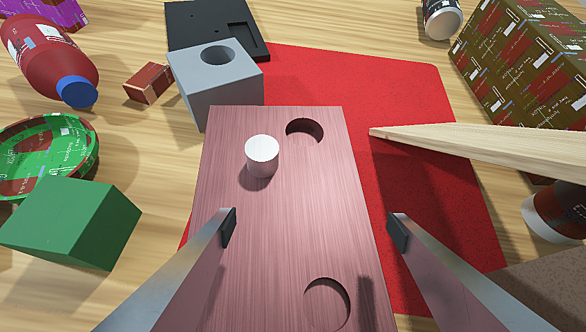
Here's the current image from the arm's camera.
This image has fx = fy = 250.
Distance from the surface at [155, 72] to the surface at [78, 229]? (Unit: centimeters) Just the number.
20.2

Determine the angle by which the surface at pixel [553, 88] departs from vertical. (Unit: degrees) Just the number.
0

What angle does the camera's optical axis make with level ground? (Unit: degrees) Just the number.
56

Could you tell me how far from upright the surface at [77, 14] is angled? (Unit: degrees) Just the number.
0

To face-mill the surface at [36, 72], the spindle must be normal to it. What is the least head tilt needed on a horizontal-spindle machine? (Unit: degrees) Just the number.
36

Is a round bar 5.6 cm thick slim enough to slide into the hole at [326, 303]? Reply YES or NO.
NO

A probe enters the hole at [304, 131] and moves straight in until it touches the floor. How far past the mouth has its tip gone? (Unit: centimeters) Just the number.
1.2

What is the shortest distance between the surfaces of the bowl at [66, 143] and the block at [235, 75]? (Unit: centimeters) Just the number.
8.7

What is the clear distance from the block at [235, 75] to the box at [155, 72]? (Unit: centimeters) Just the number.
1.7

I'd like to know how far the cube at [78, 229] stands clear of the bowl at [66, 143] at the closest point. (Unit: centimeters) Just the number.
1.1

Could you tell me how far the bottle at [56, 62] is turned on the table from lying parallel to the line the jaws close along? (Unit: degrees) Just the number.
44

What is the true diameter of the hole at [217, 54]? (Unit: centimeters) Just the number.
3.7

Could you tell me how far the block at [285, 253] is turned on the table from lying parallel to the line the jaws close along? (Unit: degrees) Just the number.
85

